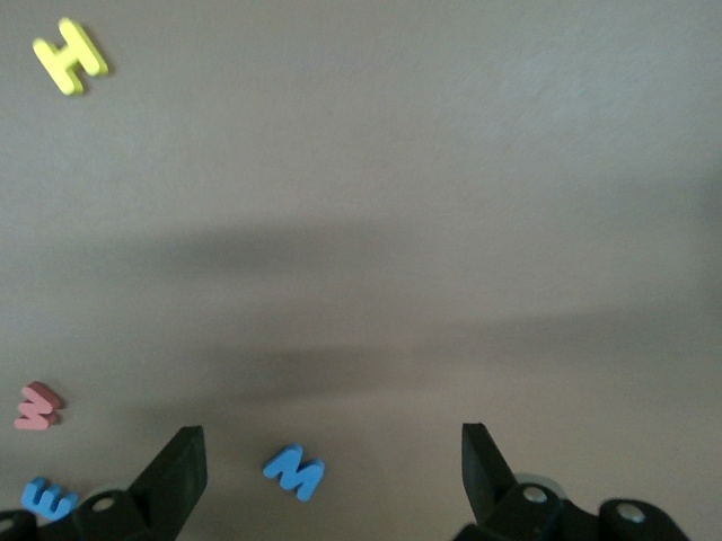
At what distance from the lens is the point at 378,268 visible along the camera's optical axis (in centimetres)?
27.7

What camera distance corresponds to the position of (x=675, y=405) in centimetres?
28.3

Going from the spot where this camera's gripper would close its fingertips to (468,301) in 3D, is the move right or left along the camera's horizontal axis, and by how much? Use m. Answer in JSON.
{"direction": "right", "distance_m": 0.078}

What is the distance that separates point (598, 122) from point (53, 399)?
0.403m

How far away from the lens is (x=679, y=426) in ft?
0.939

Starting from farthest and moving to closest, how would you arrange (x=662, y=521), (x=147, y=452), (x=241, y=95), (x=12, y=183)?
(x=147, y=452) → (x=12, y=183) → (x=241, y=95) → (x=662, y=521)

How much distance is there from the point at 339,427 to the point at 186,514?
179 millimetres

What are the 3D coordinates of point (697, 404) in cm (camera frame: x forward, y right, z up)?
(28.2, 21.8, -8.6)

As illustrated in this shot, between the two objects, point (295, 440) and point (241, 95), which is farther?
point (295, 440)

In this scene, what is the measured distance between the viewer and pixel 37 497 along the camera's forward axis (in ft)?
1.053

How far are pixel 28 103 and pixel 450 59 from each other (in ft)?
0.850

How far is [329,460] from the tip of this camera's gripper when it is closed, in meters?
0.164

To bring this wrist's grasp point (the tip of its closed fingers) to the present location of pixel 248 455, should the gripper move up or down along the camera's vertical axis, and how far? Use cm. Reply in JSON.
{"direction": "down", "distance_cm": 7.3}

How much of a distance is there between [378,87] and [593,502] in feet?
1.026

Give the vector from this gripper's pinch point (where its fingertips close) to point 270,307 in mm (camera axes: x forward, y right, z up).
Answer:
(124, -51, 37)

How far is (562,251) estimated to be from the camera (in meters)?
0.267

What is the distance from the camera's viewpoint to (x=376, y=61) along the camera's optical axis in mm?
250

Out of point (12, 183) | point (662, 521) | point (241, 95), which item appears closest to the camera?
point (662, 521)

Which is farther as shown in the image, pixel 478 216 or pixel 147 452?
pixel 147 452

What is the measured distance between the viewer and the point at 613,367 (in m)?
0.281

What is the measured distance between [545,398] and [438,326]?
88 millimetres

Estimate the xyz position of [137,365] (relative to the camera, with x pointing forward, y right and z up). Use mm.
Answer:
(304, -159, -66)

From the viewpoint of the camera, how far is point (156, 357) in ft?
0.989

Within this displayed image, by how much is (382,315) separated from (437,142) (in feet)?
0.367

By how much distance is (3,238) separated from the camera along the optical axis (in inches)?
11.41

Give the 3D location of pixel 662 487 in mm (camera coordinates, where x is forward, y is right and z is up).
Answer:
(297, 205, -148)

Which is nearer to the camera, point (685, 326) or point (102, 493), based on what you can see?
point (102, 493)
